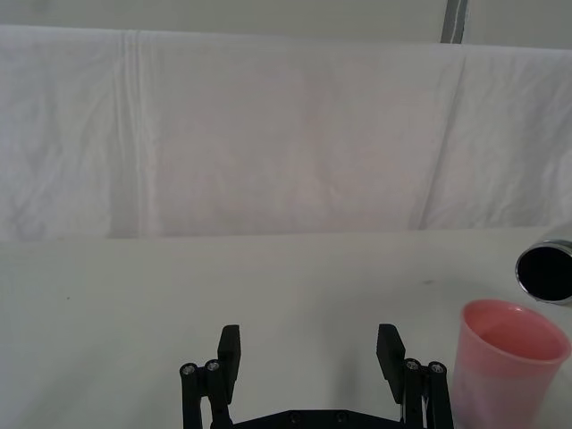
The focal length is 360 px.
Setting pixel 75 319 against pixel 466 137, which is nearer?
pixel 75 319

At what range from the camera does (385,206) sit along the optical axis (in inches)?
25.49

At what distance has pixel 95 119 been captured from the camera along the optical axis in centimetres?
52.0

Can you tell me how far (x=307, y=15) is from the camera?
582 mm

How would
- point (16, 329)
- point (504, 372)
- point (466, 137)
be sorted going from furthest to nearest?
point (466, 137) → point (16, 329) → point (504, 372)

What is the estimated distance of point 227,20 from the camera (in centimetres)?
56.9

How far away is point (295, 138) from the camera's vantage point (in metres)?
0.571

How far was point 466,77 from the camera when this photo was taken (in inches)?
22.27

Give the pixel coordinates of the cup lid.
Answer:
(547, 273)

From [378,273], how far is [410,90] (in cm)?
29.6

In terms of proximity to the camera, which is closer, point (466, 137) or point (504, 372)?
point (504, 372)

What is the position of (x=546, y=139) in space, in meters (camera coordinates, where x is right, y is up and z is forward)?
(0.463, 0.135, 0.632)

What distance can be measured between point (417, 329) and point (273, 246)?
9.66 inches

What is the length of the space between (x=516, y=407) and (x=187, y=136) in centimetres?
50.6

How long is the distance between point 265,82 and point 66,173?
339mm

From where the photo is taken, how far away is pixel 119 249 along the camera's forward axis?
53.1 cm

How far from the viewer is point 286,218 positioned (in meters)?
0.630

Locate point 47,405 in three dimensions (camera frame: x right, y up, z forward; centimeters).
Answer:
(-19.7, -15.6, 28.7)
